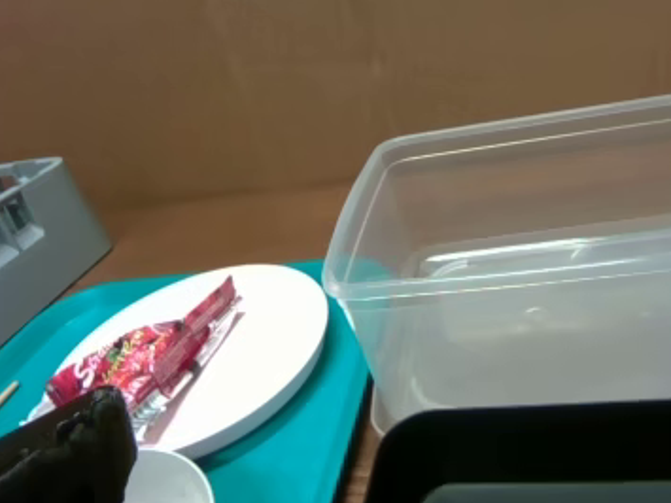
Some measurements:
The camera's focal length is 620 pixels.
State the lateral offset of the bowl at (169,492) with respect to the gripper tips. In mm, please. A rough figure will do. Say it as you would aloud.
One hundred twenty-one millimetres to the left.
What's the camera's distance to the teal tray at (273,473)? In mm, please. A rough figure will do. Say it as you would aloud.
Three hundred twenty-four millimetres.
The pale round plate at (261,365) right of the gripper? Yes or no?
No.
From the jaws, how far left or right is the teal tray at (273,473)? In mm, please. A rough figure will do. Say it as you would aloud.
Eighty millimetres to the left.
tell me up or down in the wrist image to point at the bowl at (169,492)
Down.
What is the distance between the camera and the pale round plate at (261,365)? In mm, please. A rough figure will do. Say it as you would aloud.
Three hundred ninety millimetres.
